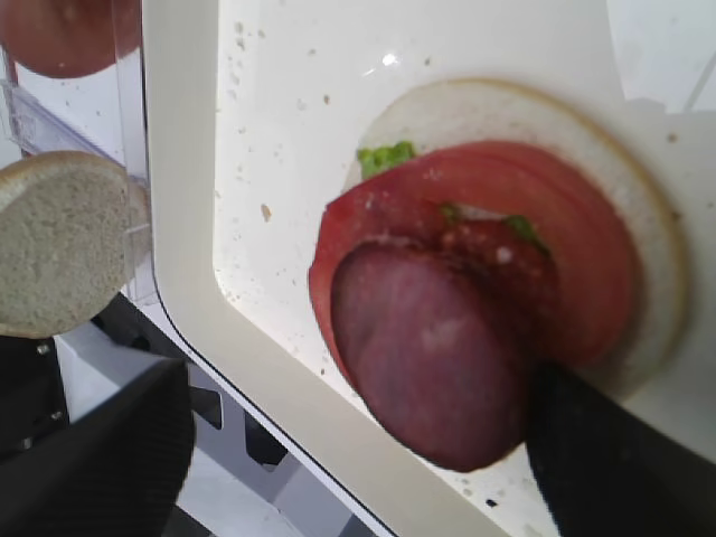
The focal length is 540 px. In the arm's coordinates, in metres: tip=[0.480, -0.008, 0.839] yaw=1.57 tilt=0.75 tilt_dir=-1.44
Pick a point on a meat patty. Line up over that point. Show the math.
Meat patty: pixel (431, 358)
Where the gripper would land: (389, 380)
Offset right in the picture ≈ 0.009 m
Offset up in the picture ≈ 0.010 m
Picture right, in the arm's axes = (cos(yaw), sin(yaw)) = (cos(1.57), sin(1.57)) = (0.001, 1.000)
Picture up, in the arm's axes = (-sin(yaw), cos(yaw)) = (-1.000, 0.001)
Move = offset right × picture right + offset up × picture up = 0.009 × (0.001, 1.000) + 0.010 × (-1.000, 0.001) = (-0.010, 0.009) m
Goal = tip + move = (0.480, -0.008) + (-0.010, 0.009) = (0.470, 0.001) m
Length of the move = √((-0.010)² + 0.009²) = 0.013 m
Lined up already (within 0.02 m)? 0.013 < 0.02, so yes
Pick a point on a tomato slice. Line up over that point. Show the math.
Tomato slice: pixel (593, 229)
Where the gripper would land: (389, 380)
Offset right in the picture ≈ 0.028 m
Offset up in the picture ≈ 0.038 m
Picture right, in the arm's axes = (cos(yaw), sin(yaw)) = (cos(1.57), sin(1.57)) = (0.001, 1.000)
Picture up, in the arm's axes = (-sin(yaw), cos(yaw)) = (-1.000, 0.001)
Move = offset right × picture right + offset up × picture up = 0.028 × (0.001, 1.000) + 0.038 × (-1.000, 0.001) = (-0.038, 0.028) m
Goal = tip + move = (0.480, -0.008) + (-0.038, 0.028) = (0.442, 0.020) m
Length of the move = √((-0.038)² + 0.028²) = 0.047 m
Lined up already (within 0.02 m)? 0.047 ≥ 0.02, so no
